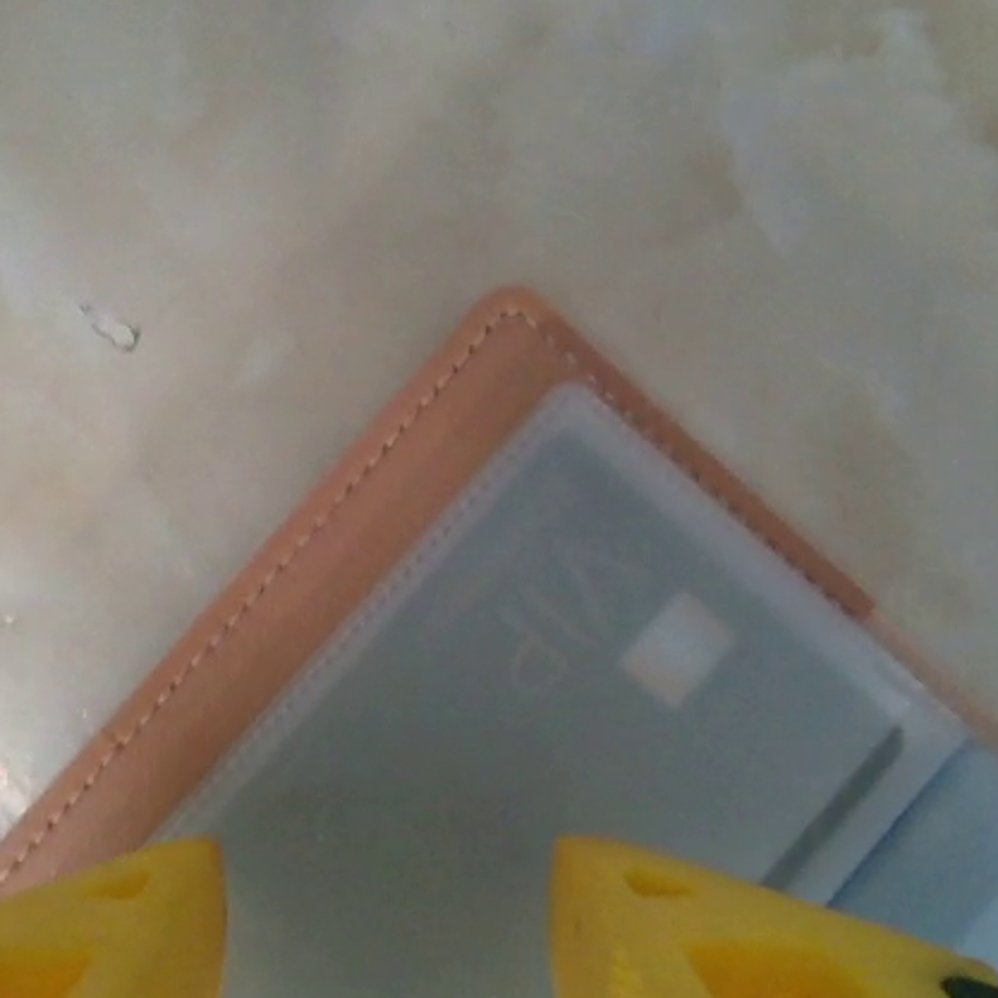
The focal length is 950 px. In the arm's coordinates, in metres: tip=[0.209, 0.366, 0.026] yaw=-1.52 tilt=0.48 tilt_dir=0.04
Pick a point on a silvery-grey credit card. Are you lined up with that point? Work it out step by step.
Silvery-grey credit card: pixel (587, 659)
Going straight down, the gripper lands at: (387, 831)
Offset right in the picture ≈ 0.024 m
Offset up in the picture ≈ 0.020 m
Picture right, in the arm's axes = (cos(yaw), sin(yaw)) = (cos(-1.52), sin(-1.52)) = (0.051, -0.999)
Picture up, in the arm's axes = (-sin(yaw), cos(yaw)) = (0.999, 0.051)
Move = offset right × picture right + offset up × picture up = 0.024 × (0.051, -0.999) + 0.020 × (0.999, 0.051) = (0.021, -0.023) m
Goal = tip + move = (0.209, 0.366) + (0.021, -0.023) = (0.230, 0.343) m
Length of the move = √(0.021² + (-0.023)²) = 0.031 m
Lined up (within 0.02 m)? 0.031 ≥ 0.02, so no
